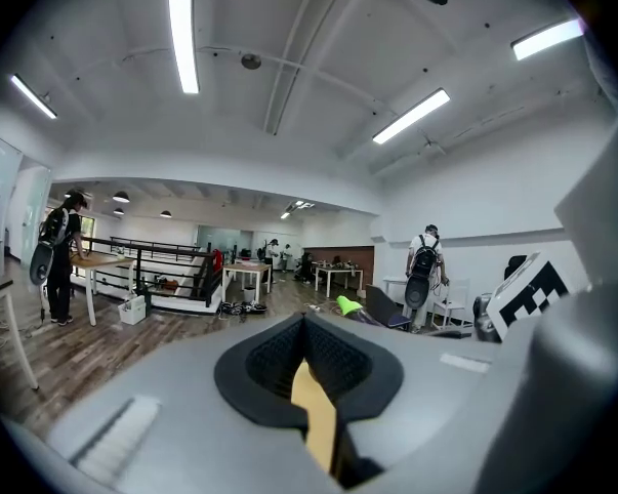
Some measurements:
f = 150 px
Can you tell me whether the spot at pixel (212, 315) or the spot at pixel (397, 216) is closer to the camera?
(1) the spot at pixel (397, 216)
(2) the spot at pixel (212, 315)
2
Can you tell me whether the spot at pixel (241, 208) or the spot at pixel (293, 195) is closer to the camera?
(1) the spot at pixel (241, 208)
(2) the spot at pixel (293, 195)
2
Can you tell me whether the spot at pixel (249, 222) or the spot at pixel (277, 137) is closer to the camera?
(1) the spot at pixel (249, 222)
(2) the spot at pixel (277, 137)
2
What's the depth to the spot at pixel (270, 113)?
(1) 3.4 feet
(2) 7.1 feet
2
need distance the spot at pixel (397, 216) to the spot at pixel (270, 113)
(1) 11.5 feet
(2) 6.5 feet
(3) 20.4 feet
1
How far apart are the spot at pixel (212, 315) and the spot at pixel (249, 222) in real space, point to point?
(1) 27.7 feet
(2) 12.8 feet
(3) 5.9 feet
2
